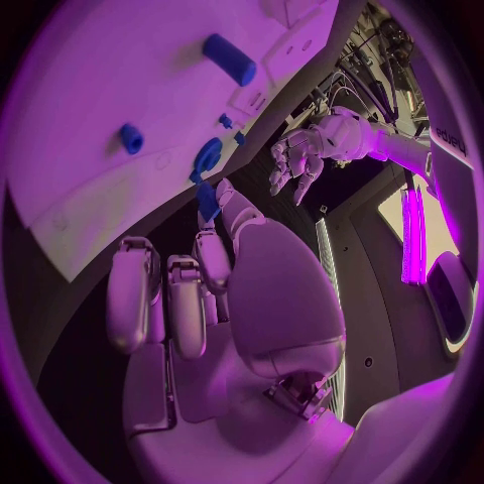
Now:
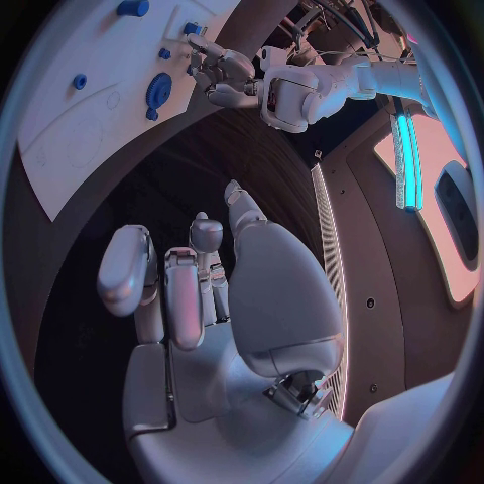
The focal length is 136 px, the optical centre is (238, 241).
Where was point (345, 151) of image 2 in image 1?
[350, 208]
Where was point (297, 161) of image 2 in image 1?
[304, 214]
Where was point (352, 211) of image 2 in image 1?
[354, 269]
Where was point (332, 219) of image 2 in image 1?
[334, 274]
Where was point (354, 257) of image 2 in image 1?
[354, 315]
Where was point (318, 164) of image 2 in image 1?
[322, 219]
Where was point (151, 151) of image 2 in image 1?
[182, 206]
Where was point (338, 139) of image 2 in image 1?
[343, 196]
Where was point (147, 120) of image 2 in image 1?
[189, 181]
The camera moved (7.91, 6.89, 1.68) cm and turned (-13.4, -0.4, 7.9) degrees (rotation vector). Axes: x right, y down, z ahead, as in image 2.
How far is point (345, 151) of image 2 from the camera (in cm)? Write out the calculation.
Same point in image 1: (350, 208)
Lens distortion: too large to triangulate
Estimated depth ≈ 189.3 cm
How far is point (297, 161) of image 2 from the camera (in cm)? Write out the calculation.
Same point in image 1: (304, 214)
Lens distortion: too large to triangulate
Estimated depth ≈ 229.1 cm
